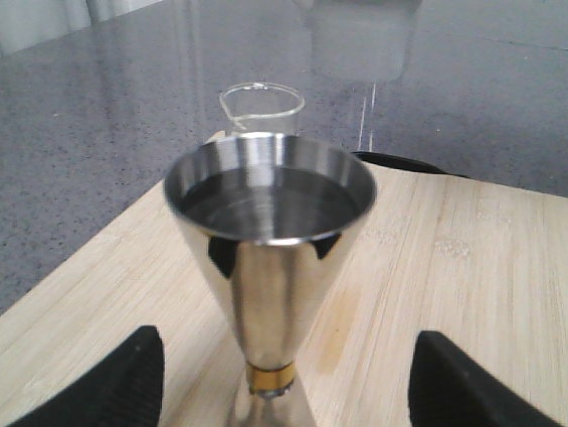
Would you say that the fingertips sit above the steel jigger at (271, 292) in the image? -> No.
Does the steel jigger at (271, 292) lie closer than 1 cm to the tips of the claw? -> No.
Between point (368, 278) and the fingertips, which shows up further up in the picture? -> Point (368, 278).
